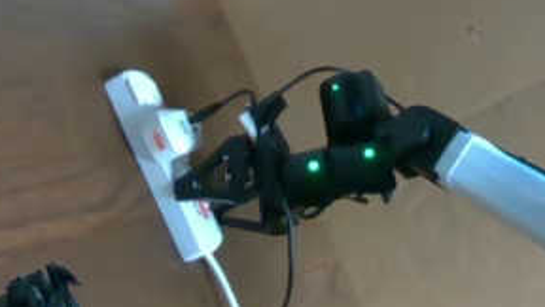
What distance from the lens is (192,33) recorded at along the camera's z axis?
3.046 ft

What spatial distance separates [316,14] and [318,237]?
0.37 m

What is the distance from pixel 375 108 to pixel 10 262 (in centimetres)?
34.6

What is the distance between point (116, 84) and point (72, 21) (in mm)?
83

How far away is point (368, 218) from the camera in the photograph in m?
1.03

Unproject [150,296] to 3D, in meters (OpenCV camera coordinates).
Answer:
(-0.107, 0.128, 0.587)

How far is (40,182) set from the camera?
0.53 meters

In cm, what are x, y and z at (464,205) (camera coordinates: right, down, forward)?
(30.7, 8.4, 96.0)

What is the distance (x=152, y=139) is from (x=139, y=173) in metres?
0.04

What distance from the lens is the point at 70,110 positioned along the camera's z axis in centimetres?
60.1

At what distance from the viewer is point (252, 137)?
2.195 ft

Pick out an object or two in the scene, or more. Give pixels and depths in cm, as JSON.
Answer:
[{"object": "brown cardboard wall", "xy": [540, 4], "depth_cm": 87.4}]

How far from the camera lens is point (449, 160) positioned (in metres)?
0.56

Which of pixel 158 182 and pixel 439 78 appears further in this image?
pixel 439 78

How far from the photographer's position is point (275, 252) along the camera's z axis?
0.86 metres

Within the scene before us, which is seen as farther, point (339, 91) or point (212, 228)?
point (212, 228)

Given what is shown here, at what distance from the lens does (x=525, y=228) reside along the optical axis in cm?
51.0

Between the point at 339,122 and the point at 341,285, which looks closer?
the point at 339,122
